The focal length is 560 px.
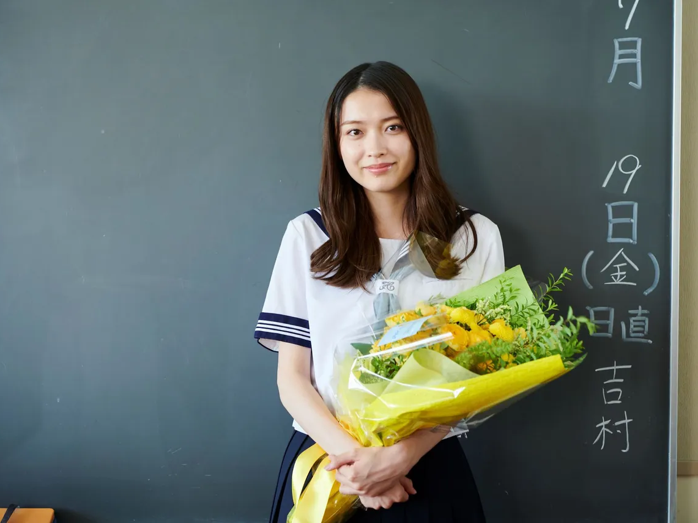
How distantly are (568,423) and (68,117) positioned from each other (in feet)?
5.80

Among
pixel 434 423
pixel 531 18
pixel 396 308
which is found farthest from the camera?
pixel 531 18

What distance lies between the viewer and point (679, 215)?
1.65m

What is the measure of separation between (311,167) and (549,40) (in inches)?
31.9

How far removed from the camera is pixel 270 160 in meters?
1.69

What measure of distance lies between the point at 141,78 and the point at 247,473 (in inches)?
48.4

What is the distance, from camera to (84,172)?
1.69 metres

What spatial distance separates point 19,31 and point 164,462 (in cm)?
135

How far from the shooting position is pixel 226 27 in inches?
65.7

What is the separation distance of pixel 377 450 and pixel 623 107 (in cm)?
127

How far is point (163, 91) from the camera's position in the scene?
168 cm

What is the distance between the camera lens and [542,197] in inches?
66.7

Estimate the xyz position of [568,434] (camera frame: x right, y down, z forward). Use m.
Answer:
(0.68, 0.54, 1.71)

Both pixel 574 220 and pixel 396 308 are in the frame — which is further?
pixel 574 220

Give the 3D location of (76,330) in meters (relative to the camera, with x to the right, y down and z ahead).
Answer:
(-0.81, 0.21, 1.70)

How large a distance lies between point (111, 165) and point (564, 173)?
1365 mm

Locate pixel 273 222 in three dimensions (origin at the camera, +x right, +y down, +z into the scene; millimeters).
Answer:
(-227, -118, 1704)

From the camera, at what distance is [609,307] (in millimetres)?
1697

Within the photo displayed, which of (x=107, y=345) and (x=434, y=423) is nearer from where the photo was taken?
(x=434, y=423)

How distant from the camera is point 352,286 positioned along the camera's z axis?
137 centimetres

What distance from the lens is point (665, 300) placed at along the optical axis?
66.7 inches

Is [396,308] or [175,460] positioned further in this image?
[175,460]

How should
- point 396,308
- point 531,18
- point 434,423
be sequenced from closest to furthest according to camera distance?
point 434,423
point 396,308
point 531,18
